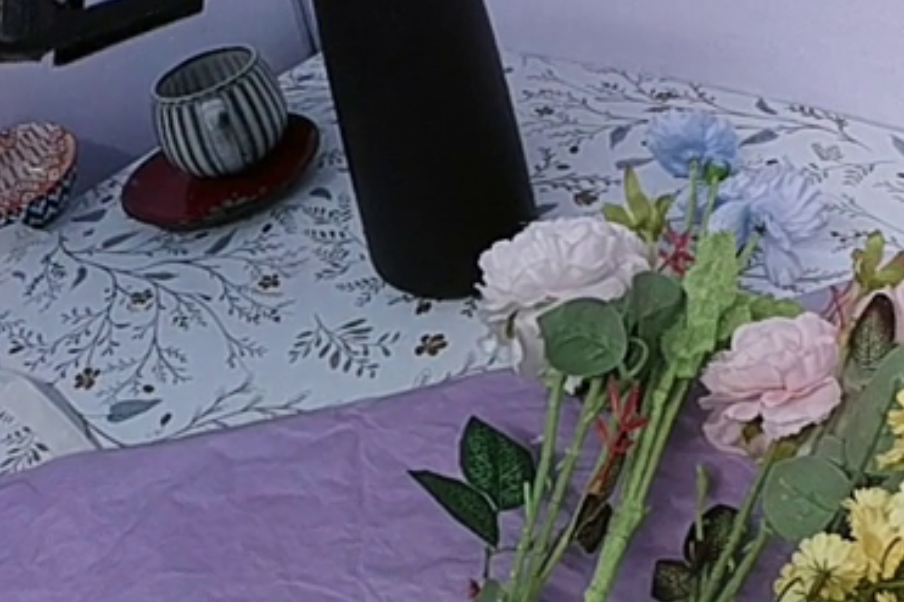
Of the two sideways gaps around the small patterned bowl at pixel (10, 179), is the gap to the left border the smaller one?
yes
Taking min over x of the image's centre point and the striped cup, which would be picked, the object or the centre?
the object
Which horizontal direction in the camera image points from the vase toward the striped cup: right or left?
left
